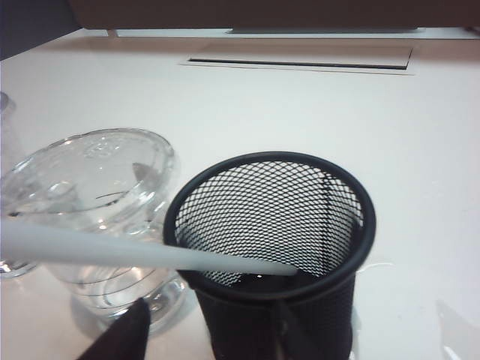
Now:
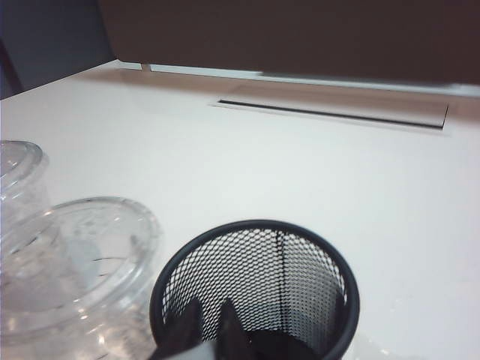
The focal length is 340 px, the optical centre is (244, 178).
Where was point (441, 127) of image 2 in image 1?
[405, 68]
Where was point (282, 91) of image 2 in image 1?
[252, 46]
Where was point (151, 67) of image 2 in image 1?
[118, 32]
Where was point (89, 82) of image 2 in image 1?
[54, 52]
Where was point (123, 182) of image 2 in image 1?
hidden
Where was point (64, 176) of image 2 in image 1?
[38, 140]
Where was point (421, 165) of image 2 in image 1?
[387, 102]
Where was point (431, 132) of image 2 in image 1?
[398, 73]
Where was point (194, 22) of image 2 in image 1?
out of view
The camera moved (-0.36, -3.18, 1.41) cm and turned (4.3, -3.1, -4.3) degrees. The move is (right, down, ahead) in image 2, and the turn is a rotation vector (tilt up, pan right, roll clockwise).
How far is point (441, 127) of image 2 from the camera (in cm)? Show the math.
Match in image 1: (405, 68)
Lens distortion: small
With the camera's turn undone = (405, 68) rotated by (-4.3, 3.1, 4.3) degrees = (432, 106)
Shift in y = 106 - 127 = -21 px
Pixels from centre = 106 - 178 = -72 px
Depth = (focal length · move down - pixels from centre · move ahead) / shift = (340 · (-3.18) - (-72) · 1.41) / (-21) = (-1081.2 - (-101.52)) / (-21) = -979.68 / (-21) = 46.7 cm
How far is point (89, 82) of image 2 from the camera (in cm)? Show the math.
Match in image 1: (54, 52)
Lens distortion: small
With the camera's turn undone = (54, 52) rotated by (-4.3, 3.1, 4.3) degrees = (90, 71)
Shift in y = 71 - 82 = -11 px
Pixels from centre = 71 - 178 = -107 px
Depth = (focal length · move down - pixels from centre · move ahead) / shift = (340 · (-3.18) - (-107) · 1.41) / (-11) = (-1081.2 - (-150.87)) / (-11) = -930.33 / (-11) = 84.6 cm
